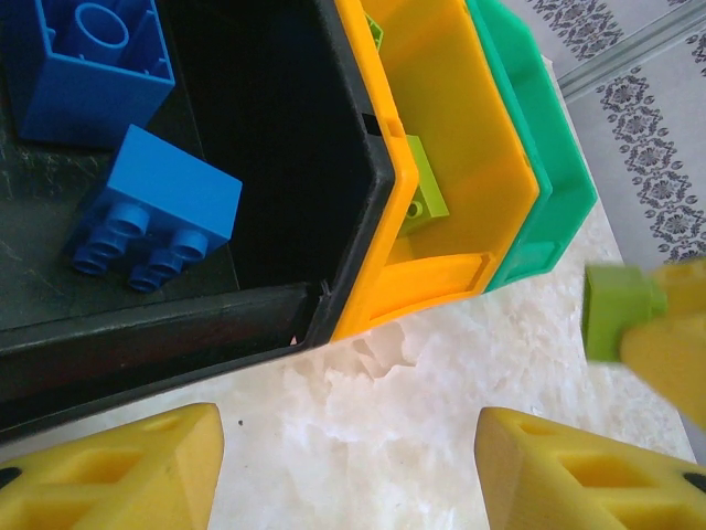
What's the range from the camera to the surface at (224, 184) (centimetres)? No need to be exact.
It's about 12 centimetres away.
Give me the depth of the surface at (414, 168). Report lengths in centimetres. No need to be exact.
Estimated at 13 centimetres.
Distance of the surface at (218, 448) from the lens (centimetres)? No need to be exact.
It's 9 centimetres away.
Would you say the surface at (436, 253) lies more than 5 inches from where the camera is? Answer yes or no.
Yes
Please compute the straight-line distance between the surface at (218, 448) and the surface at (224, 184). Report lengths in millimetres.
68 millimetres
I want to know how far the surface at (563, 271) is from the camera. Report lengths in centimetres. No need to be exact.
It's 45 centimetres away.
